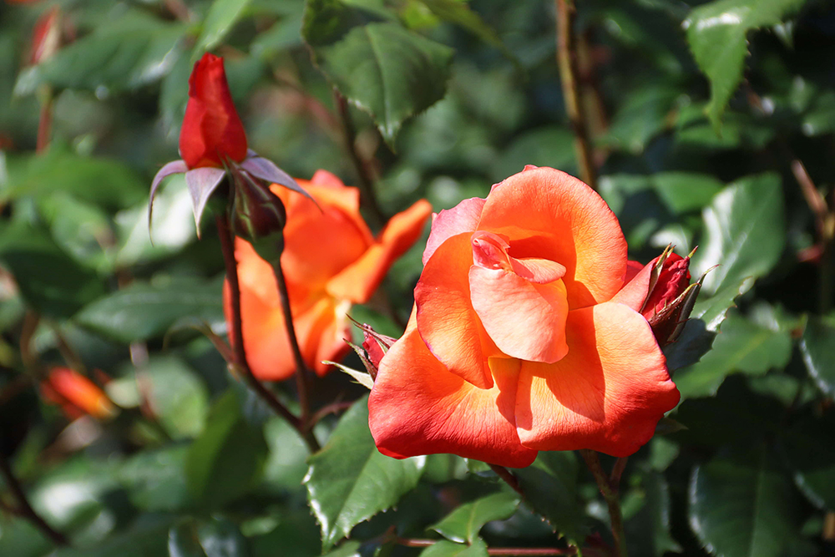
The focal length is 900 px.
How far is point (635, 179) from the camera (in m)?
0.418
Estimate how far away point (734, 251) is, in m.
0.377
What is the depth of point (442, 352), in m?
0.235
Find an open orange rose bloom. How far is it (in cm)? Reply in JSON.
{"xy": [523, 334], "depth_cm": 23.0}
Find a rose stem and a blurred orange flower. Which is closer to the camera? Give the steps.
Rose stem: at (240, 336), depth ≈ 29.9 cm
Blurred orange flower: at (316, 275), depth ≈ 34.0 cm
Compare the depths: 29.9 < 34.0
Closer: rose stem
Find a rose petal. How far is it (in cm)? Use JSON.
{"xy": [443, 409], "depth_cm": 24.3}
